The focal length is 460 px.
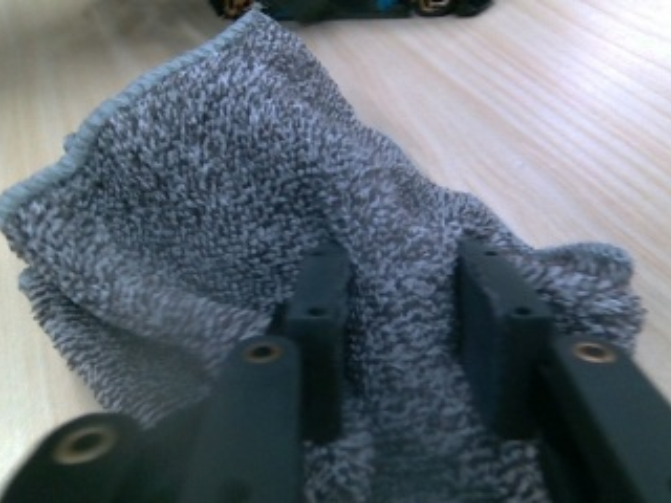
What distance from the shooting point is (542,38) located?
180 mm

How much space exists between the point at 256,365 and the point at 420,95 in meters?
0.138

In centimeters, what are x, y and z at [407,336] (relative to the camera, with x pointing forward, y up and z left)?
(9.1, -1.7, -1.5)

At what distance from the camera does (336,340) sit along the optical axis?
71 mm

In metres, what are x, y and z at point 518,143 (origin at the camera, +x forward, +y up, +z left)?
(0.150, 0.036, -0.062)

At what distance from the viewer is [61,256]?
0.344 feet

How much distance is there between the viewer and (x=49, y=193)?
0.110m

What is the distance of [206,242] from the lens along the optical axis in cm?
11.5

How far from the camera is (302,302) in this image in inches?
3.03

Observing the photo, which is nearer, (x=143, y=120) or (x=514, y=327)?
(x=514, y=327)

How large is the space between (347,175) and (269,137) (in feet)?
0.073

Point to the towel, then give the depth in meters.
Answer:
(233, 210), 0.115 meters

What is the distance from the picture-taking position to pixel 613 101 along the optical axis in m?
0.154

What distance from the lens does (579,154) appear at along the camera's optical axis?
143 mm

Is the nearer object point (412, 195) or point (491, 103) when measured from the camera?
point (412, 195)

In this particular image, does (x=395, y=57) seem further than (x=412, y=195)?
Yes

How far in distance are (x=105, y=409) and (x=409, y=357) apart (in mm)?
65

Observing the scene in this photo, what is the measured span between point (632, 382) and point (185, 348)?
0.081 metres
